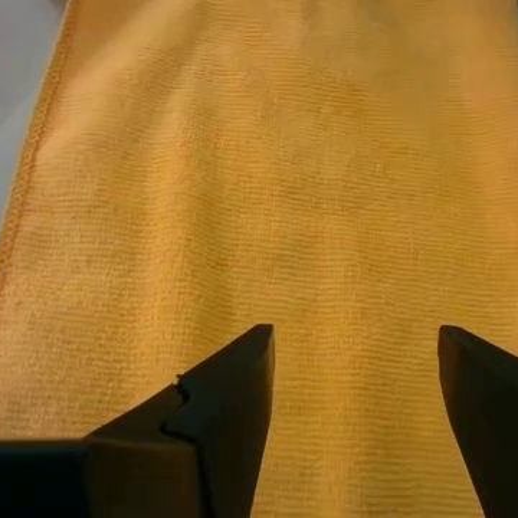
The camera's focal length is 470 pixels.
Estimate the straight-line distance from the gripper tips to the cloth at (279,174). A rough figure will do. around 0.08 m
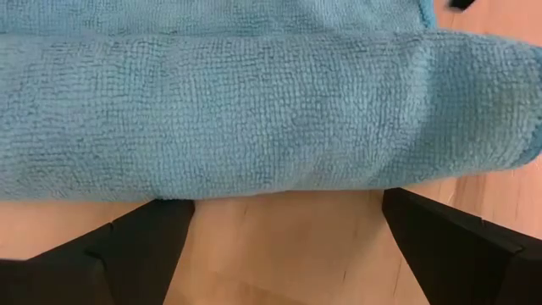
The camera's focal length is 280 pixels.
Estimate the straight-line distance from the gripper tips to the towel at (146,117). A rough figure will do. around 0.06 m
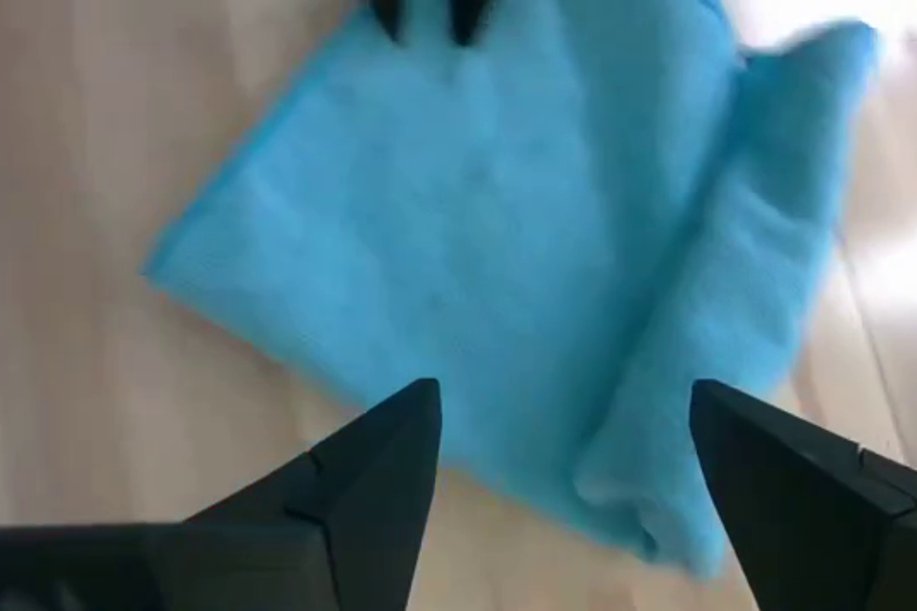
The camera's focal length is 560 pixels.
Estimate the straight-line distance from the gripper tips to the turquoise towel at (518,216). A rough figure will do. around 0.10 m
